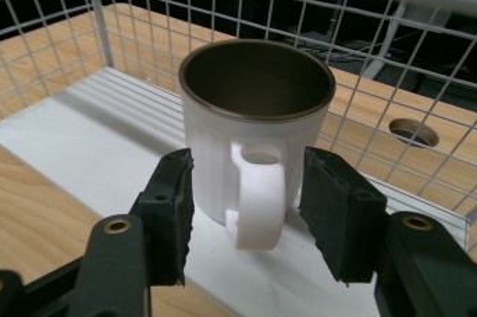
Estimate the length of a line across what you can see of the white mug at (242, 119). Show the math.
Actual size ≈ 12.5 cm
Edges: (207, 215), (271, 42)
Size in the image = √((271 − 207)² + (215 − 42)²) = 184 px
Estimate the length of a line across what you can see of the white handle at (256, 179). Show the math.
Actual size ≈ 5.1 cm
Edges: (253, 249), (259, 142)
Size in the image = √((259 − 253)² + (249 − 142)²) = 107 px
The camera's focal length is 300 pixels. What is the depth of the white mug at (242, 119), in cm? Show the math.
Depth = focal length × actual size / size in the image = 300 × 12.5 / 184 = 20.4 cm
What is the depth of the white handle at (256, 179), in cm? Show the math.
Depth = focal length × actual size / size in the image = 300 × 5.1 / 107 = 14.3 cm
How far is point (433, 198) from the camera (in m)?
0.260
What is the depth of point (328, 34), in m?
2.097
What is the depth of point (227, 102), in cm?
22.3
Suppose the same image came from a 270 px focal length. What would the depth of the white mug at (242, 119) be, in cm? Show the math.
Depth = focal length × actual size / size in the image = 270 × 12.5 / 184 = 18.3 cm
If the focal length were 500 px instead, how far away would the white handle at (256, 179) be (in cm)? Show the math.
Depth = focal length × actual size / size in the image = 500 × 5.1 / 107 = 23.8 cm
